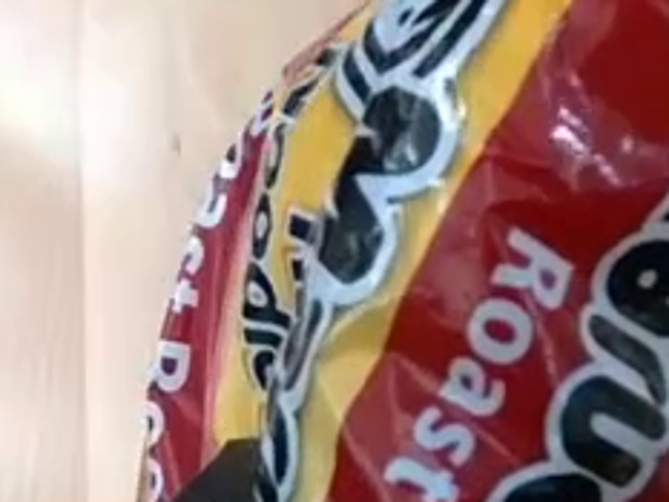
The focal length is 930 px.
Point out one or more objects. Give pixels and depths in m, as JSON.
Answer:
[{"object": "packet", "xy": [561, 299], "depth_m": 0.062}]

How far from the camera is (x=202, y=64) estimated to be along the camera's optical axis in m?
0.220

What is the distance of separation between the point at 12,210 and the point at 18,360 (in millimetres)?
43

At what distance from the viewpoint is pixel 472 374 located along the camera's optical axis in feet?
0.206

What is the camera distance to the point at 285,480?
0.233ft

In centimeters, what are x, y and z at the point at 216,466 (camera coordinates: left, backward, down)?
(1.2, -9.3, 2.2)

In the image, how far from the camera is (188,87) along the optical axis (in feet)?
0.721

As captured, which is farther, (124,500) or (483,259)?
(124,500)

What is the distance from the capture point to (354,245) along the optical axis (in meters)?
0.068

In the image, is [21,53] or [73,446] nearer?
[73,446]

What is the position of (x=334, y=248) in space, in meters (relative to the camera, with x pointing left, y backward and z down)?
(0.000, -0.070, 0.000)

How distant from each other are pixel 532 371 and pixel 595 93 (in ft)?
0.060

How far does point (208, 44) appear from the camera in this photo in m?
0.222

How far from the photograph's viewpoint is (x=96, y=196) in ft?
0.723

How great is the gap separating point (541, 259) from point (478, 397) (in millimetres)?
10

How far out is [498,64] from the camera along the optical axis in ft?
0.207

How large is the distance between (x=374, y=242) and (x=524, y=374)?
0.014 meters

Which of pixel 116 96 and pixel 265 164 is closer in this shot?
pixel 265 164
